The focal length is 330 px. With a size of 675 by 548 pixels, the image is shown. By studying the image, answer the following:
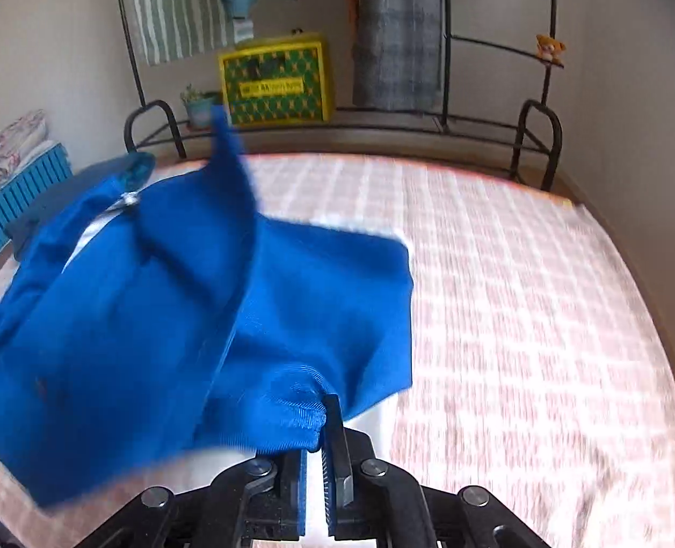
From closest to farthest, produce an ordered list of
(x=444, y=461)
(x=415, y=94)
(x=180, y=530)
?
(x=180, y=530) < (x=444, y=461) < (x=415, y=94)

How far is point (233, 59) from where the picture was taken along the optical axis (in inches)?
32.46

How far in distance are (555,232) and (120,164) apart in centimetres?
74.0

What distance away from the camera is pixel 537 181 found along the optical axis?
1.12 m

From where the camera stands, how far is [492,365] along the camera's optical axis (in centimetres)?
25.2

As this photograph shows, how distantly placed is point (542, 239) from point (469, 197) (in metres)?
0.12

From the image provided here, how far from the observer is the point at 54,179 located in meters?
1.45

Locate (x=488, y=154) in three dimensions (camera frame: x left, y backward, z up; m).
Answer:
(-0.645, -1.239, 0.523)

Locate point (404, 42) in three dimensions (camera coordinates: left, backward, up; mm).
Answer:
(-184, -684, 600)

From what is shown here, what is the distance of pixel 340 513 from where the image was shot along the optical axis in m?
0.06

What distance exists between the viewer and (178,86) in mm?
1114

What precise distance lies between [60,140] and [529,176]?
2.54m

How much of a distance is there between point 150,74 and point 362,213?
1.26 metres

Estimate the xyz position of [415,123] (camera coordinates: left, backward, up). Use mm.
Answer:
(-255, -964, 487)

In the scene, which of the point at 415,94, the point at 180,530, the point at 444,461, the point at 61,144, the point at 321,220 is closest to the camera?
the point at 180,530

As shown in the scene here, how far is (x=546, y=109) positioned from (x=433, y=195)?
75.8 cm

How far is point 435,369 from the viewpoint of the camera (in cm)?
25.0

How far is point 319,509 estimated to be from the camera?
17.5 centimetres

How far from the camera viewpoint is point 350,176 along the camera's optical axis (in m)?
0.49

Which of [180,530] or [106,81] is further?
[106,81]

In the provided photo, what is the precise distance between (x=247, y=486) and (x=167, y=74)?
1.50 m

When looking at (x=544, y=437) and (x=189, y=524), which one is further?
(x=544, y=437)

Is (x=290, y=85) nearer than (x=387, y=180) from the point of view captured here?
No
